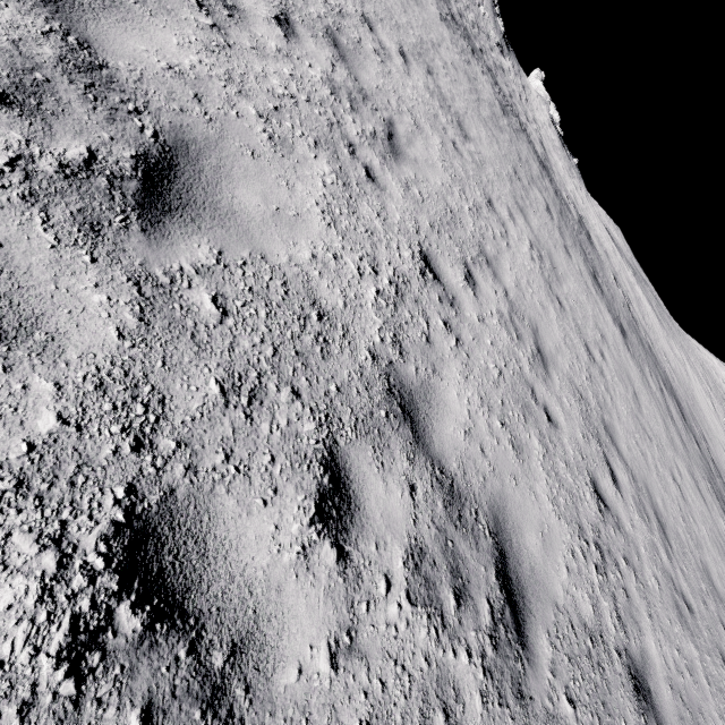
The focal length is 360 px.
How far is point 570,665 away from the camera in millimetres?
3170

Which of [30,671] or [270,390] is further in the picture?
[270,390]

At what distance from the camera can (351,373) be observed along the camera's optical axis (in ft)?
9.53

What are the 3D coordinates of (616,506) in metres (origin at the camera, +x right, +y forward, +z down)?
(3.89, 5.54, 2.21)

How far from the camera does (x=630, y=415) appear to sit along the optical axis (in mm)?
8578

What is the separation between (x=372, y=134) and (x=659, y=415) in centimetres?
1185

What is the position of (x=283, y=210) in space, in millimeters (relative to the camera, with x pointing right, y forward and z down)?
(-694, 3193, -1342)

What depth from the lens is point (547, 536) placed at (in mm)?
3848

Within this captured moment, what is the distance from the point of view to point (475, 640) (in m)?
2.54

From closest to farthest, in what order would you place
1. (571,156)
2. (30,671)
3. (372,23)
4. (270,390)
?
(30,671) → (270,390) → (372,23) → (571,156)

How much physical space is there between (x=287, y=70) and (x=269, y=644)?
17.7ft

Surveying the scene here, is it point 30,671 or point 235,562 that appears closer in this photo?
point 30,671

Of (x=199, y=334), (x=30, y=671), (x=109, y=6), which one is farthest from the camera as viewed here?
(x=109, y=6)

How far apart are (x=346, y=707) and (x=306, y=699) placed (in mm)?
244

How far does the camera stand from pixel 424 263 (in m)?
4.55

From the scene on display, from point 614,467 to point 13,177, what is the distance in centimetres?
807

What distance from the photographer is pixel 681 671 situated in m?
4.65

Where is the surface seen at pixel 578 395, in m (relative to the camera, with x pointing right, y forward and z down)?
(3.92, 6.58, 0.61)

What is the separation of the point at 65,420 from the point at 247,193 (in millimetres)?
2212

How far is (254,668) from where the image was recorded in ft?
5.23

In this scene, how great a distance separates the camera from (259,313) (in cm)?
253

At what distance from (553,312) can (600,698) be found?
6.28 m

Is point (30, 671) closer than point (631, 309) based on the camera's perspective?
Yes
